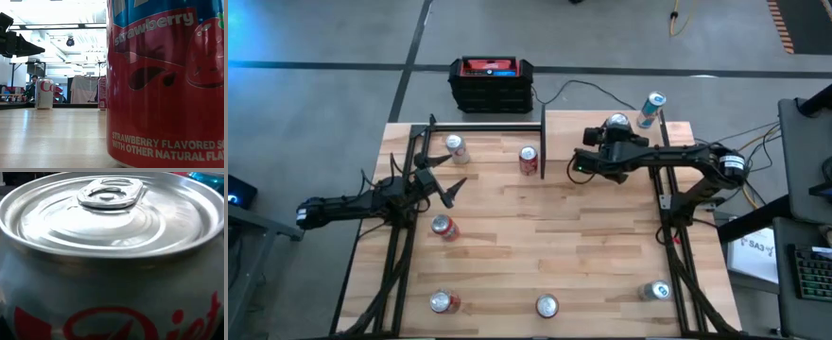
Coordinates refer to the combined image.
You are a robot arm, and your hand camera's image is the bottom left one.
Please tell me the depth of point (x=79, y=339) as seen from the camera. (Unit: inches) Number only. 2.4
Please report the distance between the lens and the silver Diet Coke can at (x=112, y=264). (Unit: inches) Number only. 2.3
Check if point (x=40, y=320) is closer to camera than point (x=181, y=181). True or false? true
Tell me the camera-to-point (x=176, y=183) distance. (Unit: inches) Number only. 4.1
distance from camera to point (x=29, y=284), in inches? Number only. 2.3
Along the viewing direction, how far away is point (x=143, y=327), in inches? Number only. 2.5
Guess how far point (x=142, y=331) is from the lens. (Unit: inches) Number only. 2.5
